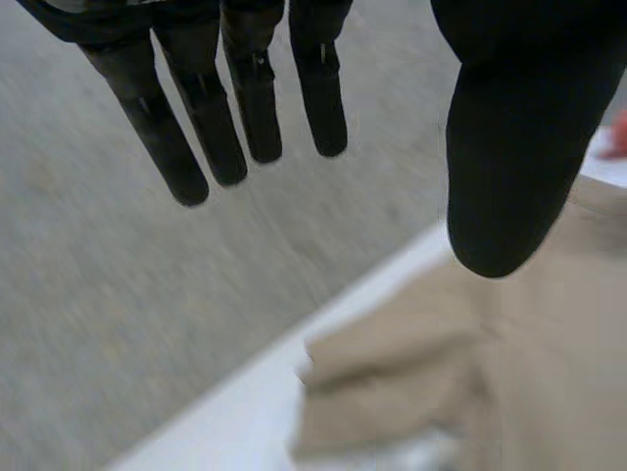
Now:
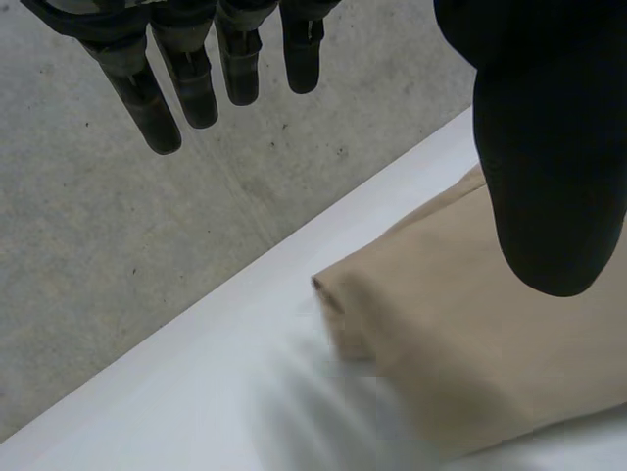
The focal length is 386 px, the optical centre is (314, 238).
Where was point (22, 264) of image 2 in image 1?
[86, 329]
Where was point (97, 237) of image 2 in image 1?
[156, 302]
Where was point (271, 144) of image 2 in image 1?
[325, 208]
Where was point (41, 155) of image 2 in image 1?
[110, 224]
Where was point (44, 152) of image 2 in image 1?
[112, 221]
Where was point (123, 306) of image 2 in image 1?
[178, 370]
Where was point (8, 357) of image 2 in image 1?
[68, 421]
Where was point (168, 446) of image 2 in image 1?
out of view
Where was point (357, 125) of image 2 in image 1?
[408, 186]
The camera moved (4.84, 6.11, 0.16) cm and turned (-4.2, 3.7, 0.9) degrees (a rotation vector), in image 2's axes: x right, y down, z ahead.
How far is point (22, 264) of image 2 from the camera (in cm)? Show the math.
Same point in image 1: (86, 329)
Lens distortion: small
With the camera's turn undone = (86, 329) rotated by (4.2, -3.7, -0.9) degrees = (56, 307)
Parallax in y = 307 - 264 = 43 px
Pixels from centre = 307 - 238 = 69 px
Depth = (focal length * move down - pixels from centre * move ahead) / parallax = (386 * 6.11 - 69 * 0.16) / 43 = (2358.46 - 11.04) / 43 = 2347.42 / 43 = 54.6 cm
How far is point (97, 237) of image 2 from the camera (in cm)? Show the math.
Same point in image 1: (156, 302)
Lens distortion: small
With the camera's turn undone = (156, 302) rotated by (4.2, -3.7, -0.9) degrees = (129, 277)
Parallax in y = 277 - 237 = 40 px
Pixels from centre = 277 - 238 = 39 px
Depth = (focal length * move down - pixels from centre * move ahead) / parallax = (386 * 6.11 - 39 * 0.16) / 40 = (2358.46 - 6.24) / 40 = 2352.22 / 40 = 58.8 cm
